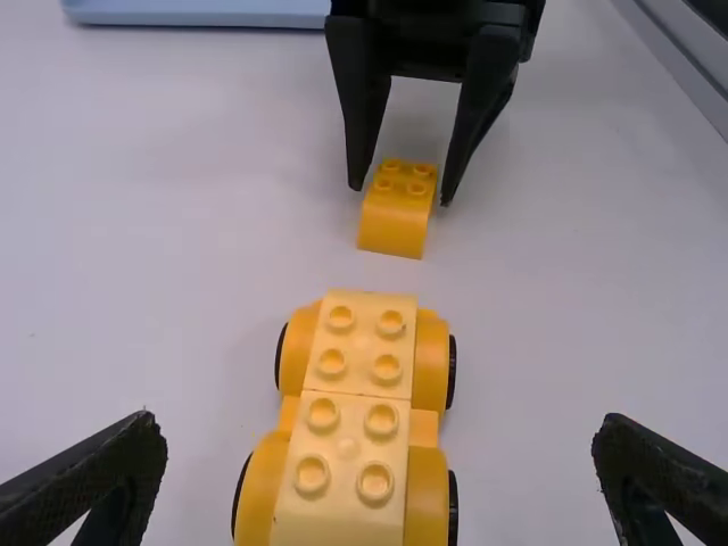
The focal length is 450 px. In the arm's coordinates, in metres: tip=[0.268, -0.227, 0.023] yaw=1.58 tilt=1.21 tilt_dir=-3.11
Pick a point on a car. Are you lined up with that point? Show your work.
Car: at (360, 398)
Going straight down, the gripper lands at: (381, 475)
Offset right in the picture ≈ -0.006 m
Offset up in the picture ≈ 0.022 m
Picture right, in the arm's axes = (cos(yaw), sin(yaw)) = (cos(1.58), sin(1.58)) = (-0.009, 1.000)
Picture up, in the arm's axes = (-sin(yaw), cos(yaw)) = (-1.000, -0.009)
Move = offset right · picture right + offset up · picture up = -0.006 · (-0.009, 1.000) + 0.022 · (-1.000, -0.009) = (-0.022, -0.006) m
Target = tip + move = (0.268, -0.227) + (-0.022, -0.006) = (0.246, -0.233) m
Distance to move = √((-0.022)² + (-0.006)²) = 0.023 m
Lined up (within 0.02 m)? 0.023 ≥ 0.02, so no
